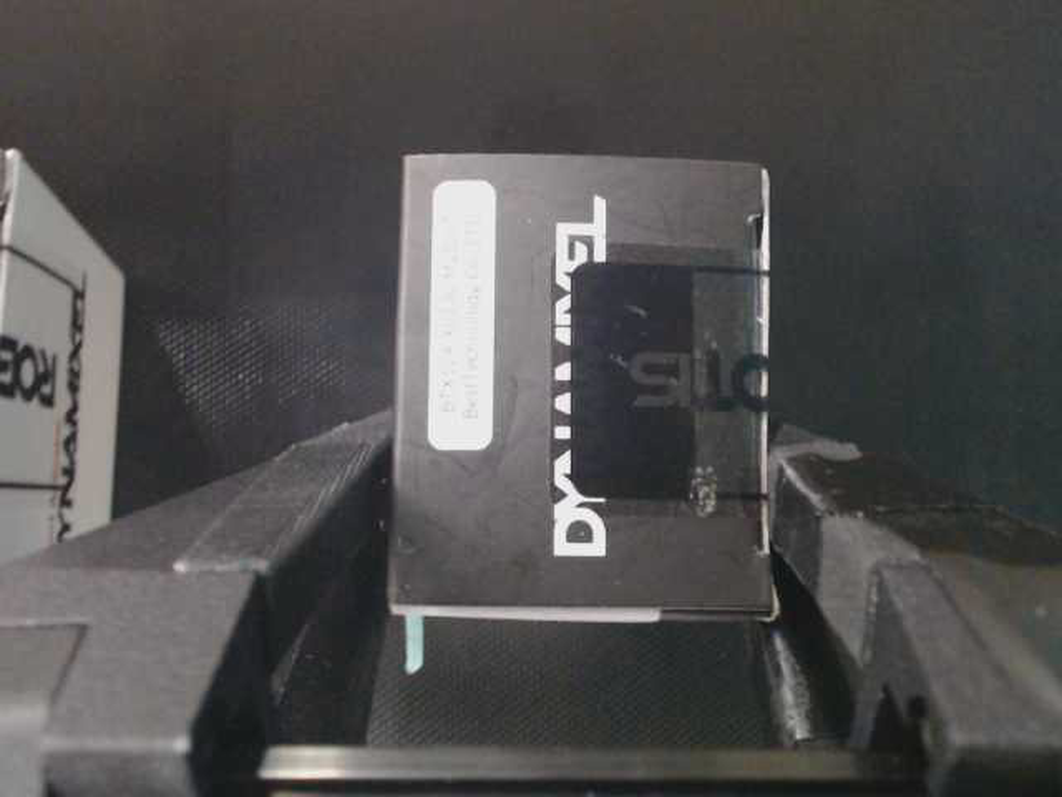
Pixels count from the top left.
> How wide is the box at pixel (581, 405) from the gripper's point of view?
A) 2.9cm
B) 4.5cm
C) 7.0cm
B
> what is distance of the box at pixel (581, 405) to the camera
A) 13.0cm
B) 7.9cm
A
